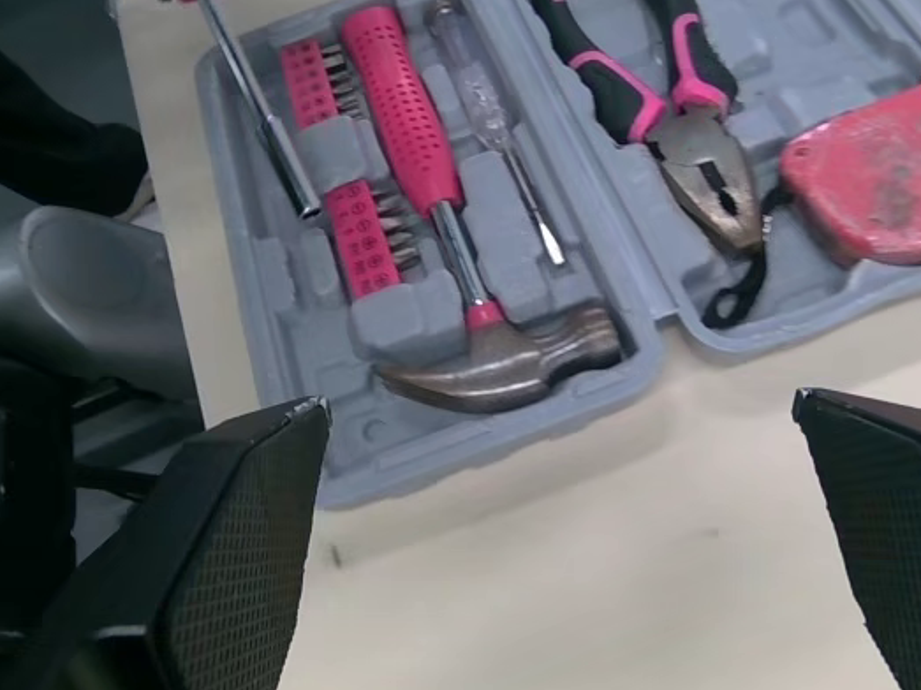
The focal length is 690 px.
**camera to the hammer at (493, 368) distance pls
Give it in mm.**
Looks like 209 mm.

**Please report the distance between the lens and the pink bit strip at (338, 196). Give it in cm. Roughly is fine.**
It's roughly 24 cm from the lens.

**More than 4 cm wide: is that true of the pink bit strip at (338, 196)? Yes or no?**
No

